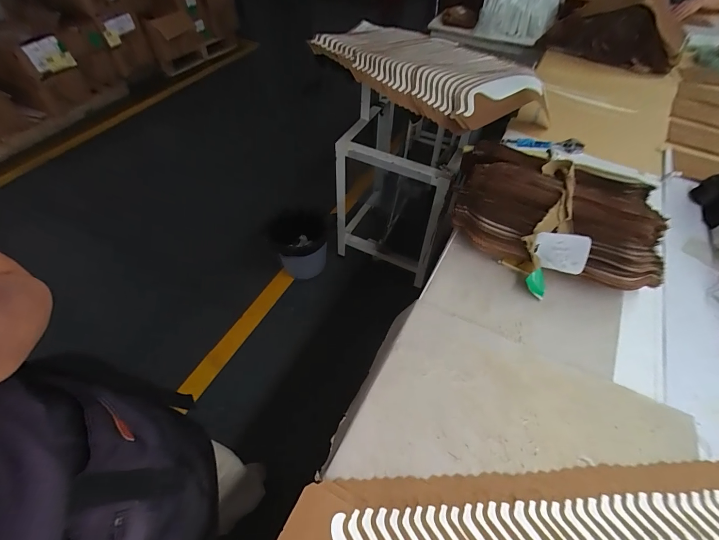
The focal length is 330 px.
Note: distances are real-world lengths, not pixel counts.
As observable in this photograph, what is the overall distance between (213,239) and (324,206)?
655mm

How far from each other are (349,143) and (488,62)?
1.756ft

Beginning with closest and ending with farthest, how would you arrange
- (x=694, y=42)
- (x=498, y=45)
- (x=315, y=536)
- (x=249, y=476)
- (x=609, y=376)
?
1. (x=315, y=536)
2. (x=609, y=376)
3. (x=249, y=476)
4. (x=694, y=42)
5. (x=498, y=45)

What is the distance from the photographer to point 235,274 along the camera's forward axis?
1.70 m

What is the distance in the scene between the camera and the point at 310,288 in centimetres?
181.2

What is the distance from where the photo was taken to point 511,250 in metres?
0.71

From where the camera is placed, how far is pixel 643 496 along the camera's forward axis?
19.61 inches

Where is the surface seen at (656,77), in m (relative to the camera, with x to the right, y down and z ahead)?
(1.294, -0.837, 1.460)

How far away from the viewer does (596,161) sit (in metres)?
1.00

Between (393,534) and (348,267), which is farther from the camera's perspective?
(348,267)

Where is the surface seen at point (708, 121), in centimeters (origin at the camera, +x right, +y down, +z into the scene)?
(125.0, -53.1, 120.0)

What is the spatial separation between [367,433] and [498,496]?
0.680 ft

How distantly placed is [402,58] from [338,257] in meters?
0.90

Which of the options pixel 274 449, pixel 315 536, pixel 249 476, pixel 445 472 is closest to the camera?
pixel 315 536

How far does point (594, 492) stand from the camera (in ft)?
1.64

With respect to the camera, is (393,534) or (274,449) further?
(274,449)

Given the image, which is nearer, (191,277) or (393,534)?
(393,534)

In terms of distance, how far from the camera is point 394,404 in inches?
22.20

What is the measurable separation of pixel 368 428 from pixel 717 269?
0.89 m

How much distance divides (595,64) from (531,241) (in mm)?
1522

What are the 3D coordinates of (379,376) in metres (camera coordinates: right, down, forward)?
(0.035, 0.187, 0.588)

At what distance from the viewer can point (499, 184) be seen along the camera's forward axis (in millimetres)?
770

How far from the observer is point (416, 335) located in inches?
24.55
